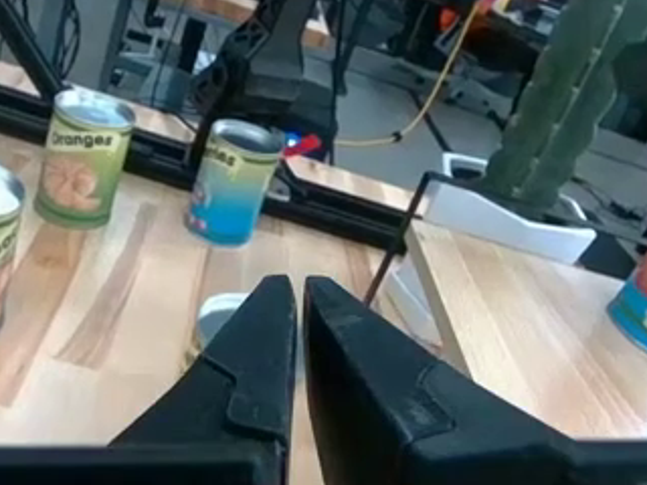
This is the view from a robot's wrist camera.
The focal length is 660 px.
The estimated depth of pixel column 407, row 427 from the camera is 6.4 centimeters.
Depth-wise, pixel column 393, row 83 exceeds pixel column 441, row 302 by 426.8 centimeters.
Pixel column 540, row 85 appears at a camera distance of 53.8 centimeters.
